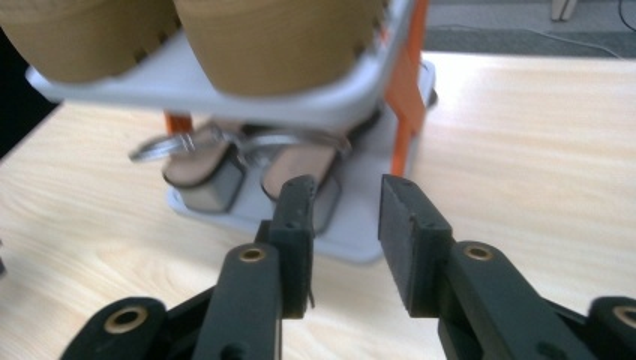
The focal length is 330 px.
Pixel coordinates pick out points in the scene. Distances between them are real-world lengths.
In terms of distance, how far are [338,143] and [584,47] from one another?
57.44 inches

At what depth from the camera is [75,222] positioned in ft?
1.211

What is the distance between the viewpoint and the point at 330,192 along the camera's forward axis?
0.278 m

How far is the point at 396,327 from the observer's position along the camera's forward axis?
0.235 meters

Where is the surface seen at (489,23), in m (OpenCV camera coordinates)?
(0.767, -0.697, 1.439)

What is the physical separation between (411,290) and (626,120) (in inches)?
13.27

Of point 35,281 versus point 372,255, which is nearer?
point 372,255

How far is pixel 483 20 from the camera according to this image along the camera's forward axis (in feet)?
4.800

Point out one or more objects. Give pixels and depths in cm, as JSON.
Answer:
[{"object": "sandals", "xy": [203, 168], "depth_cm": 28.0}]

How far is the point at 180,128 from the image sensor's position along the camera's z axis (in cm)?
31.8

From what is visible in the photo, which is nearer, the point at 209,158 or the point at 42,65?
the point at 42,65

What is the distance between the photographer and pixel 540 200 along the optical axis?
26.5 centimetres

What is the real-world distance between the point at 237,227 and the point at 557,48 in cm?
148.1

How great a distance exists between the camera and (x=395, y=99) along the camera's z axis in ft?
0.664

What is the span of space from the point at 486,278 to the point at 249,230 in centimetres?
26.1

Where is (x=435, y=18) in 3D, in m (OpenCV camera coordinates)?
(0.568, -0.773, 1.555)

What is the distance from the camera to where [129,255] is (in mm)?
325

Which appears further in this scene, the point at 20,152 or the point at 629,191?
the point at 20,152
